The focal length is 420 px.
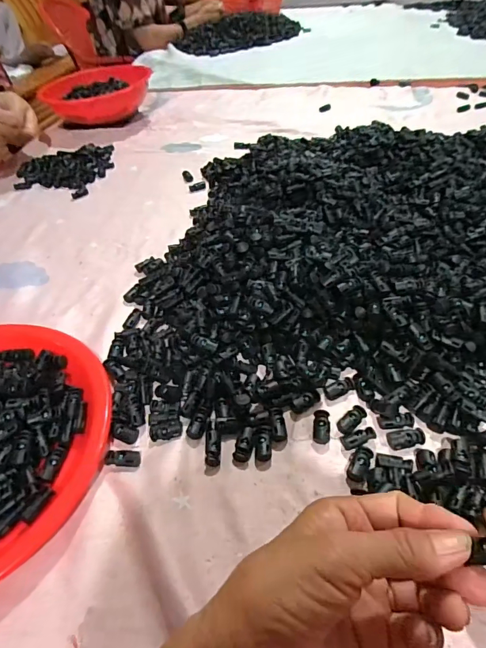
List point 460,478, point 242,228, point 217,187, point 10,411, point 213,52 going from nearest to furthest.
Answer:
point 460,478
point 10,411
point 242,228
point 217,187
point 213,52

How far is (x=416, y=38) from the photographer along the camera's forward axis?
1208 mm

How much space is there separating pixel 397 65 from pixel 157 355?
1.111 metres

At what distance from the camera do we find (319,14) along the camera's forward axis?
1452mm

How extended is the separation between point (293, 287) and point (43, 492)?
0.907ft

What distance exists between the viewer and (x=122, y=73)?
3.013 ft

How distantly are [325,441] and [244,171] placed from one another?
44.5 cm

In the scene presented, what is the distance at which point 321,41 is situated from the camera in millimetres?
1248

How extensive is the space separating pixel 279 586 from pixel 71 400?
10.19 inches

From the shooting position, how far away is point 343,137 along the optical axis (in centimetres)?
73.9

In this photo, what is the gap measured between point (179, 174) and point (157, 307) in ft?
1.108

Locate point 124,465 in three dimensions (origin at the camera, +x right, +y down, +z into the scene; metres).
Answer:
(-0.095, 0.114, 0.335)

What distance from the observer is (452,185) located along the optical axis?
0.568m

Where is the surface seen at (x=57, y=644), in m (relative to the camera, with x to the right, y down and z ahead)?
(-0.115, 0.199, 0.258)

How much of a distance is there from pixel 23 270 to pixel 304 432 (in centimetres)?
40.3

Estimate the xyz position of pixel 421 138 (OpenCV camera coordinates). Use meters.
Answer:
(0.281, -0.292, 0.655)

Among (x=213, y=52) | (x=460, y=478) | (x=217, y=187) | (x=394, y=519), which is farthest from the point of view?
(x=213, y=52)

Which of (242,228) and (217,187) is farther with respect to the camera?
(217,187)

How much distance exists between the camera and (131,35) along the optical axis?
4.345 ft

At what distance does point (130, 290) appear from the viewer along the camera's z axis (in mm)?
487

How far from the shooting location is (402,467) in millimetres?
318

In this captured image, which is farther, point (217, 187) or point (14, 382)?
point (217, 187)
